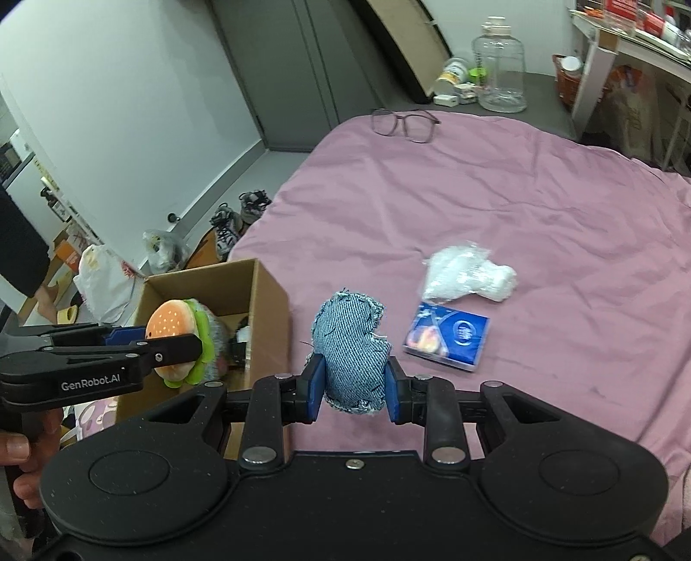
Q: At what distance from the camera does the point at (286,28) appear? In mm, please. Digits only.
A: 964
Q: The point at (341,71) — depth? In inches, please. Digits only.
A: 41.9
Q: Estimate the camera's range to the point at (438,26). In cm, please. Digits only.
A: 76.2
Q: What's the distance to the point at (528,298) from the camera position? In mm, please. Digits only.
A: 310
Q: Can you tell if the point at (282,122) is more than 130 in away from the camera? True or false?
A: false
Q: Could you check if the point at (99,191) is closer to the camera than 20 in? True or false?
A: false
